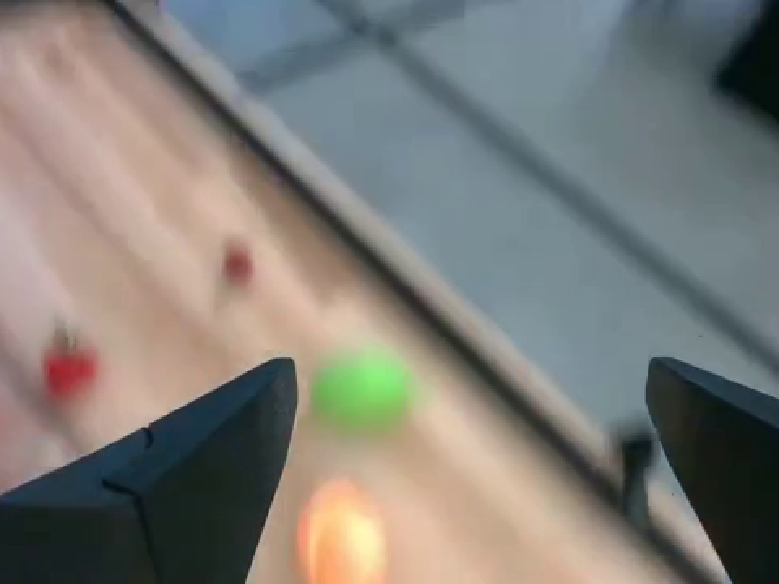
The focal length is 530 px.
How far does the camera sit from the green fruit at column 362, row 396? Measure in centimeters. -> 36 centimeters
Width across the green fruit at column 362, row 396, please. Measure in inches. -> 3 inches
